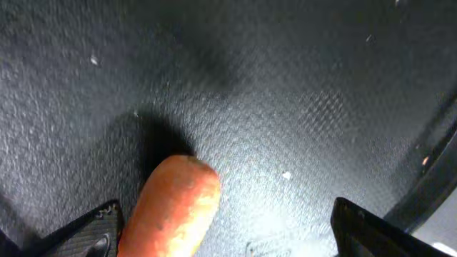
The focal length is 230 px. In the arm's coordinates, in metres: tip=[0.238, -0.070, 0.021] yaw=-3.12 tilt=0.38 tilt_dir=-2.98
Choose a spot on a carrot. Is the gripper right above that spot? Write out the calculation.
Carrot: at (171, 210)
Spot straight below the gripper: (221, 201)
Offset right in the picture ≈ -0.021 m
Offset up in the picture ≈ 0.004 m
Picture right, in the arm's axes = (cos(yaw), sin(yaw)) = (cos(-3.12), sin(-3.12)) = (-1.000, -0.022)
Picture up, in the arm's axes = (-sin(yaw), cos(yaw)) = (0.022, -1.000)
Move = offset right × picture right + offset up × picture up = -0.021 × (-1.000, -0.022) + 0.004 × (0.022, -1.000) = (0.021, -0.004) m
Goal = tip + move = (0.238, -0.070) + (0.021, -0.004) = (0.259, -0.074) m
Distance to move = √(0.021² + (-0.004)²) = 0.021 m
Lined up (within 0.02 m)? 0.021 ≥ 0.02, so no
